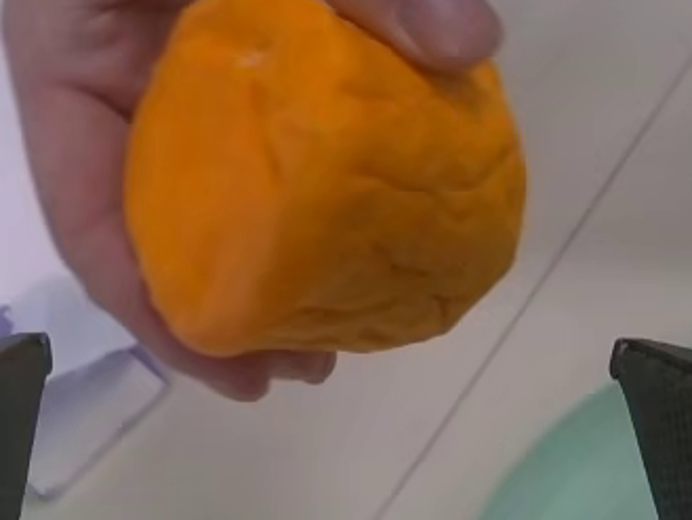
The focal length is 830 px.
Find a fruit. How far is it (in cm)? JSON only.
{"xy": [320, 177], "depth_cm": 11.1}
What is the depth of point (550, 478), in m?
0.27
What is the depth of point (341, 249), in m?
0.11
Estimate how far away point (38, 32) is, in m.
0.17
